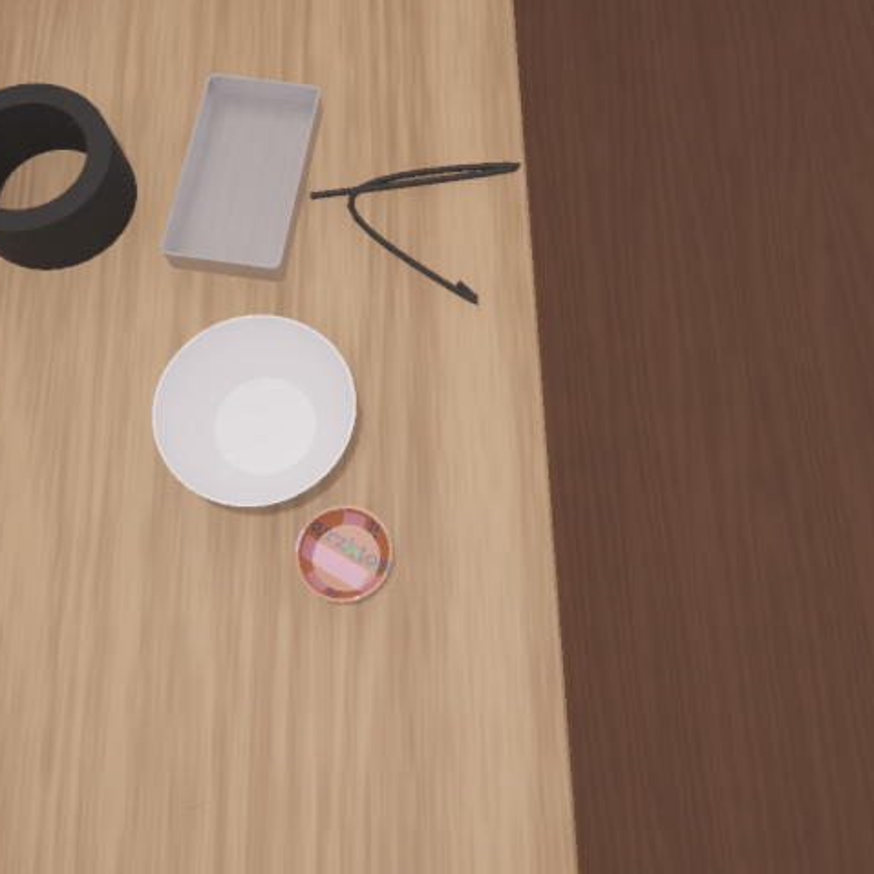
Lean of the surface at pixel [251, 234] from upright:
90°
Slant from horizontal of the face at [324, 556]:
1°
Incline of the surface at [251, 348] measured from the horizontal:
50°
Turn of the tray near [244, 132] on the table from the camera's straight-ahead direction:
9°
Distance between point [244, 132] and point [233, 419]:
8 inches
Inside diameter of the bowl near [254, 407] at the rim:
4 inches
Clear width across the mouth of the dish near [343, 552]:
2 inches
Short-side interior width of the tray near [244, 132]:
3 inches
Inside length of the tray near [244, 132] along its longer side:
5 inches
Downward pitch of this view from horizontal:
72°
